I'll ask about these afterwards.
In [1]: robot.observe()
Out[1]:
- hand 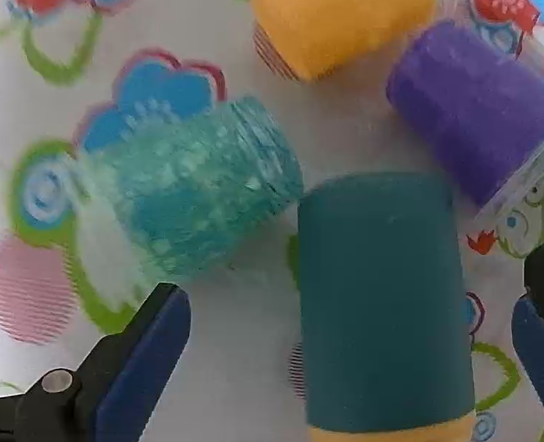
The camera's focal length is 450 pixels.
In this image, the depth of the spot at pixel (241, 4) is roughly 23.5 centimetres.
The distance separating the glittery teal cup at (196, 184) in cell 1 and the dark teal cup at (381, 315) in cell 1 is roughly 7.8 centimetres.
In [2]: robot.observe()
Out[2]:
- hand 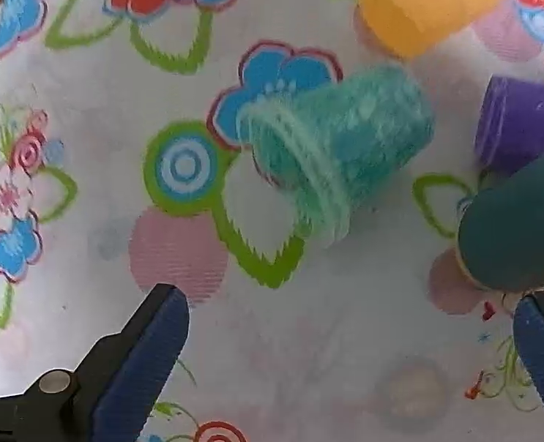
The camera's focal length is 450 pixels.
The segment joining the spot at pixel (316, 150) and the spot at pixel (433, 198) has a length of 9.9 centimetres.
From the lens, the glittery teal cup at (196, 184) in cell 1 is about 15.6 centimetres away.
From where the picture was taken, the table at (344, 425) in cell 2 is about 22.4 centimetres away.
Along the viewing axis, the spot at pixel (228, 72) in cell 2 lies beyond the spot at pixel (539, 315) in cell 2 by 17.6 centimetres.
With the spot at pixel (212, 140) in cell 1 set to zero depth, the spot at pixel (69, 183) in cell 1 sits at 6.1 centimetres.
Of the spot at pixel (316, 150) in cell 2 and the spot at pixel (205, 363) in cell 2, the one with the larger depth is the spot at pixel (205, 363) in cell 2.
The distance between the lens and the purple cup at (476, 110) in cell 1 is 16.0 centimetres.
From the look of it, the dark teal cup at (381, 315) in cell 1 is 15.0 centimetres from the camera.
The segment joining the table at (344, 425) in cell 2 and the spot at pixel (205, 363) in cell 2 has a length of 8.1 centimetres.
